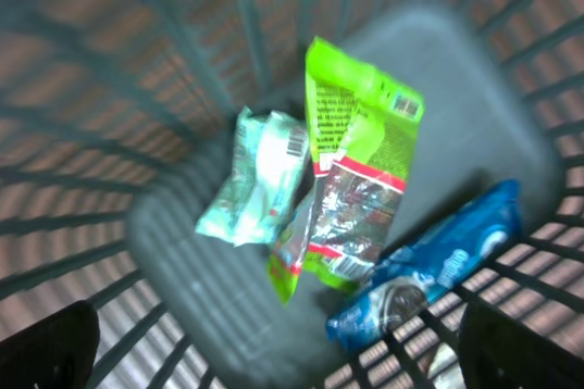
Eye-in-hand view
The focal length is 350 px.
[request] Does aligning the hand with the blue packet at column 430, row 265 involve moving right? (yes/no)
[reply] yes
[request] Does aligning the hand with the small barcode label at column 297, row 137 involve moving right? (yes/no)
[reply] yes
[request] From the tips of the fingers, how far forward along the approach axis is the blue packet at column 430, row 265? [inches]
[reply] about 6.2 inches
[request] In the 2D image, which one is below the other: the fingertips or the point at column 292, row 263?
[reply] the fingertips
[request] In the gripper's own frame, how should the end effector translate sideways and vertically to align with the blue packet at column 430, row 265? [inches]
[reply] 5.0 inches right, then 4.0 inches down
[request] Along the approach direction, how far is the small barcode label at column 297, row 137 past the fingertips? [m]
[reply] about 0.206 meters
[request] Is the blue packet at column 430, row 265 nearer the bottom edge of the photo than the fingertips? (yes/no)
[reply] no
